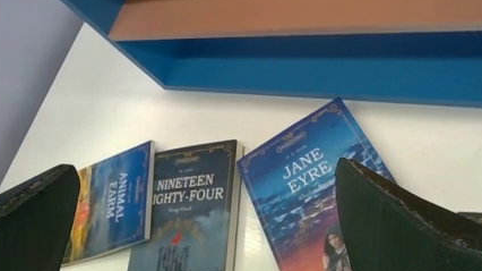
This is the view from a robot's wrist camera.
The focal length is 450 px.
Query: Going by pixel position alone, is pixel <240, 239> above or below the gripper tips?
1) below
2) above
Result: 1)
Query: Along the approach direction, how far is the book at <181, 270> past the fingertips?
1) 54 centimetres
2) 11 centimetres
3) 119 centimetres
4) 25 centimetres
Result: 2)
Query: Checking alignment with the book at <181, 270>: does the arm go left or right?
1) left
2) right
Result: 1)
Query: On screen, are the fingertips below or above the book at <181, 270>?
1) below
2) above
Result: 2)
